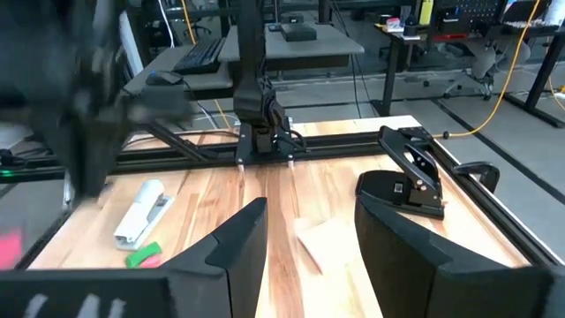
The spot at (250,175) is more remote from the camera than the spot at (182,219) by 0.10 m.
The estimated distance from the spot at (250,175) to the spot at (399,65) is 3.29 m.
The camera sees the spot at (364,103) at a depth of 2.93 m.
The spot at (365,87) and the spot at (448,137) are 1.23 m apart.
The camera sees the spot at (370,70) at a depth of 3.46 m.
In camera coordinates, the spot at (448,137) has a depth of 2.34 m.
